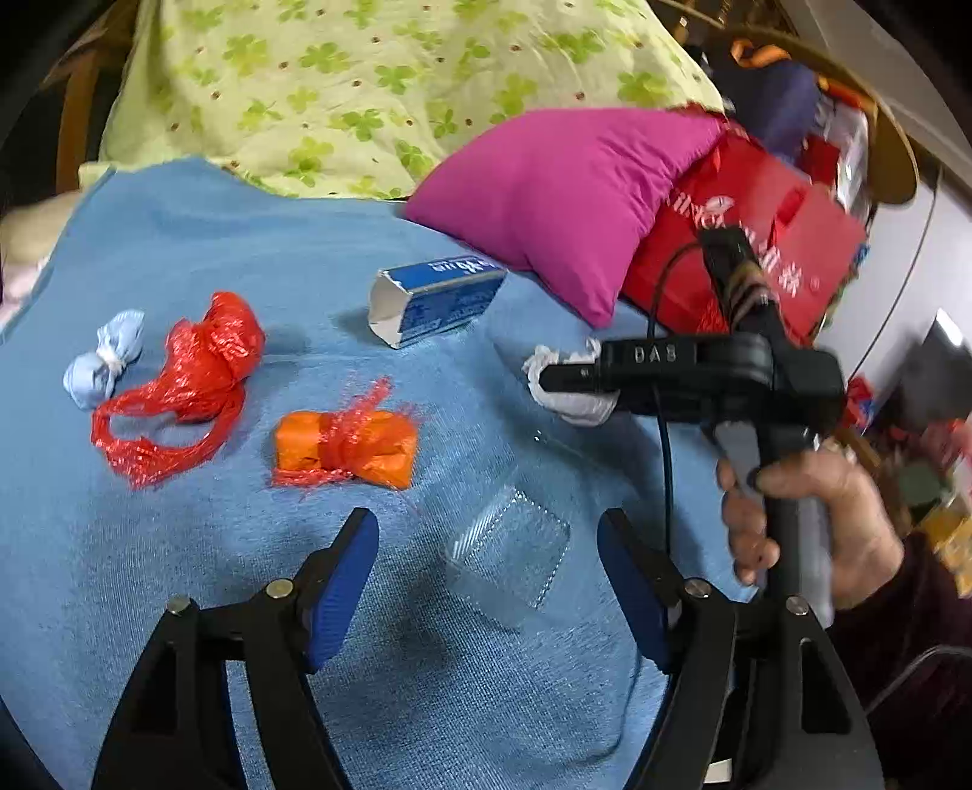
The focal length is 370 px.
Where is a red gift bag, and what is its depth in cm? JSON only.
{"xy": [773, 256], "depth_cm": 35.1}
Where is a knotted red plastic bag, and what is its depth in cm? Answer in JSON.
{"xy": [195, 378], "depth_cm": 14.6}
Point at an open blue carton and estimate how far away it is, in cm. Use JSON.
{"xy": [435, 299], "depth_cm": 23.0}
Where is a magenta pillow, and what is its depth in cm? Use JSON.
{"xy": [566, 202], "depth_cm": 36.8}
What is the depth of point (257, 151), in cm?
49.2
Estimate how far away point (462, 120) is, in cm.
66.5
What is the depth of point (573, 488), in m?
0.210
